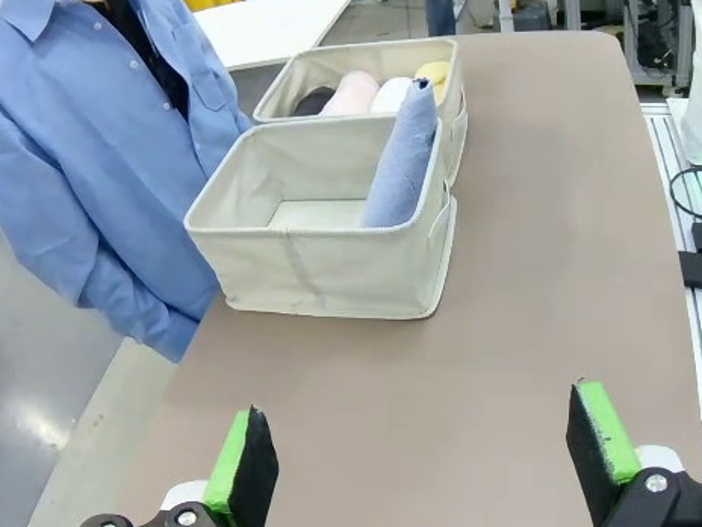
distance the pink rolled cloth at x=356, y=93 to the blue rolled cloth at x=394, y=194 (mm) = 297
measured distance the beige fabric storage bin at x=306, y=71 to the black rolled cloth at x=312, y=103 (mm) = 65
